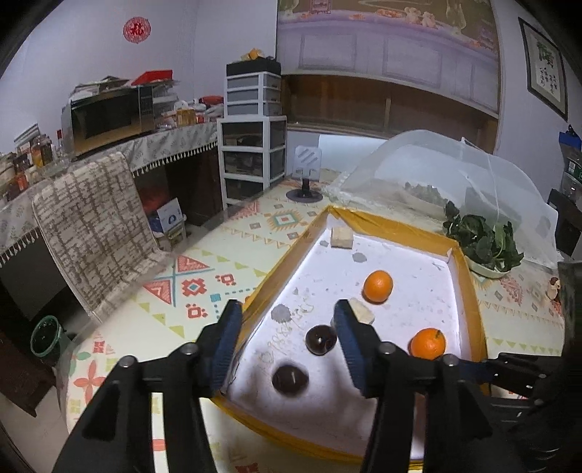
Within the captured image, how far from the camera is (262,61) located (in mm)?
1018

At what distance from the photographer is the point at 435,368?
6.3cm

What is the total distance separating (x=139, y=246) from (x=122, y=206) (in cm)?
16.7

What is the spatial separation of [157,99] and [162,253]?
1094 millimetres

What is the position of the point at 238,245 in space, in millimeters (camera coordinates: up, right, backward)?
(2, -76, -330)

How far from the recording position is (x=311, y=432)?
12.5 centimetres

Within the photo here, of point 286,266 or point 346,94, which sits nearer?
point 286,266

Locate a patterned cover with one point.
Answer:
[91, 226]

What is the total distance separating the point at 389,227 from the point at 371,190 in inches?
6.59

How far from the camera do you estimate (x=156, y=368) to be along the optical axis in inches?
2.64

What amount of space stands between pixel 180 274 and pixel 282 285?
0.453 feet

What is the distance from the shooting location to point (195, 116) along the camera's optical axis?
3.868ft

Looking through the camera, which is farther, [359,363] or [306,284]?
[306,284]

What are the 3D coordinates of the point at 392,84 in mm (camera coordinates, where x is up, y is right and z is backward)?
(1069, 684, -1071)

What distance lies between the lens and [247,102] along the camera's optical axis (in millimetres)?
1185

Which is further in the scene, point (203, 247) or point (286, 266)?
point (203, 247)

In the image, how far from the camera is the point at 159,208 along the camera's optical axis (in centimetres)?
119.0

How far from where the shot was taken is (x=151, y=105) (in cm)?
86.0

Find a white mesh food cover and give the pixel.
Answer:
(455, 175)

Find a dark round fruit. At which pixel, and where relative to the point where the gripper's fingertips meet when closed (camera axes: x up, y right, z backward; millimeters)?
(290, 378), offset (-66, 2, -19)
